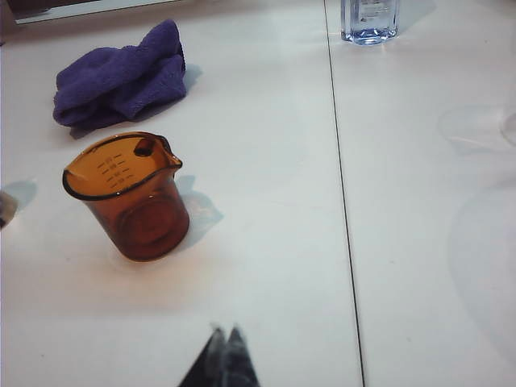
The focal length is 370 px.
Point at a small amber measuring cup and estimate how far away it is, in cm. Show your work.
Location: (122, 176)
Endpoints: (96, 142), (181, 238)
Size in pixels = sqrt((181 - 96)**2 + (238 - 142)**2) = 128 px
Physical size ~ 8.0 cm
Depth = focal length * physical size / size in pixels = 370 * 8.0 / 128 = 23.1 cm
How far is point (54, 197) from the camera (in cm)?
29.5
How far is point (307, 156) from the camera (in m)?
0.284
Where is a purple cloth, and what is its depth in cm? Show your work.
Location: (110, 84)
Endpoints: (54, 109), (183, 56)
Size in pixels = sqrt((183 - 54)**2 + (109 - 56)**2) = 139 px
Physical size ~ 13.2 cm
Depth = focal length * physical size / size in pixels = 370 * 13.2 / 139 = 35.1 cm
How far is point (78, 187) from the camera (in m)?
0.208
